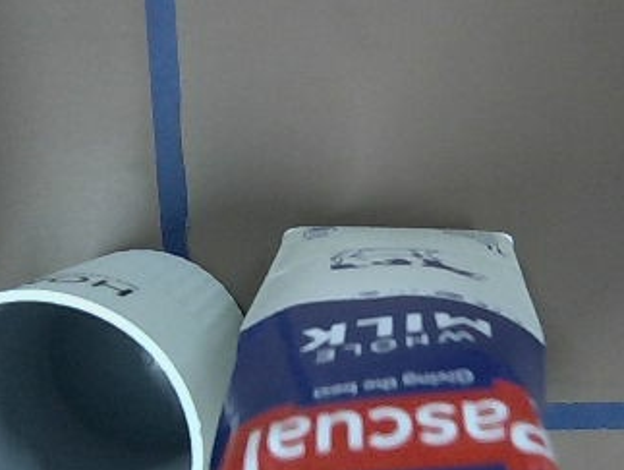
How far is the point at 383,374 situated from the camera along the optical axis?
0.155 meters

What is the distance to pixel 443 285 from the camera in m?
0.199

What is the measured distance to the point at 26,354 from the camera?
0.982 ft

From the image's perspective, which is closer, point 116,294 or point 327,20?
point 116,294

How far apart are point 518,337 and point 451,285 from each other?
0.024 metres

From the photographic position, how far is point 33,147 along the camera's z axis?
12.37 inches

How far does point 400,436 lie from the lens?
5.38 inches

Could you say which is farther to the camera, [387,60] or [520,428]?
[387,60]

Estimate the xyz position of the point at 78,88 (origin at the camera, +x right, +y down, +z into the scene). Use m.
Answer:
(-0.078, -0.049, 0.310)

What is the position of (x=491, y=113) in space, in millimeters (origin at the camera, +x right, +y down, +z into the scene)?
(59, -40, 297)

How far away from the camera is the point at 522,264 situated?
0.990 feet

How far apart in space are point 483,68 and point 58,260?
0.522ft

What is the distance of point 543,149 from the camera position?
0.974 feet

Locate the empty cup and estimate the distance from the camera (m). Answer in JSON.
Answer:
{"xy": [39, 436], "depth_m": 0.296}

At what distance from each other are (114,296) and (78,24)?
116 millimetres

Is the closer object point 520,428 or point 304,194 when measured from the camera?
point 520,428

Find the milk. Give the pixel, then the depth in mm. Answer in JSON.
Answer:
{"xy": [389, 416], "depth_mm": 141}

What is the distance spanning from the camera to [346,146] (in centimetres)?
30.3

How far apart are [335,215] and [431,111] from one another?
47 mm
